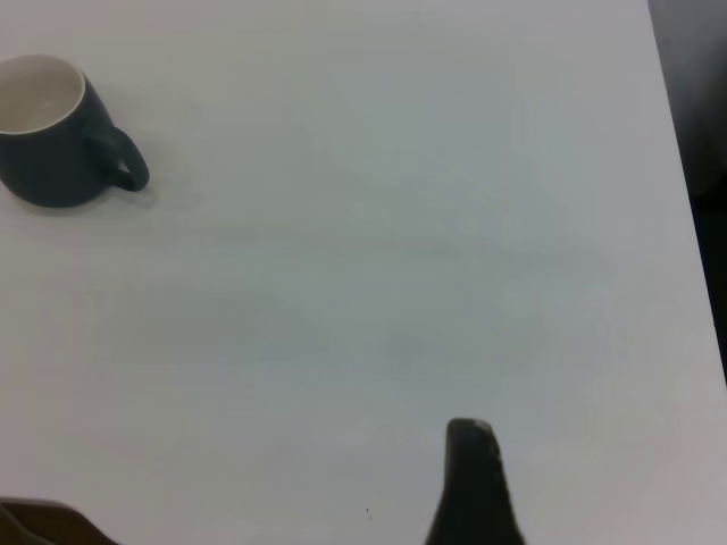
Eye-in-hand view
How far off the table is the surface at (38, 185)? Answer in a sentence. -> Measured up from the table, the surface at (38, 185) is at 1.3 inches.
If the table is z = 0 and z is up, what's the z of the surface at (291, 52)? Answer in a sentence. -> Measured up from the table, the surface at (291, 52) is at 0.0 inches.
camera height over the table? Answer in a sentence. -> The lens's height over the table is 18.4 inches.
